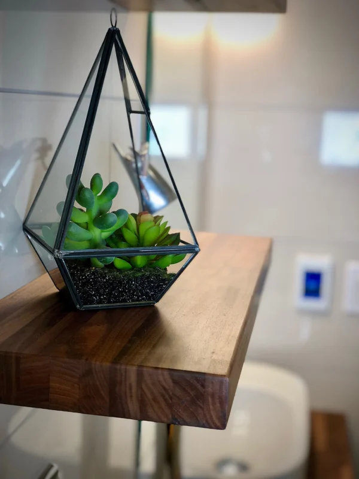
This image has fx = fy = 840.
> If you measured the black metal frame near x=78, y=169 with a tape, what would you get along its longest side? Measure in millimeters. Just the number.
247
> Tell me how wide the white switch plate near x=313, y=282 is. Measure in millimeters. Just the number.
65
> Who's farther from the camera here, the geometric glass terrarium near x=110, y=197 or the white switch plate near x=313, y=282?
white switch plate
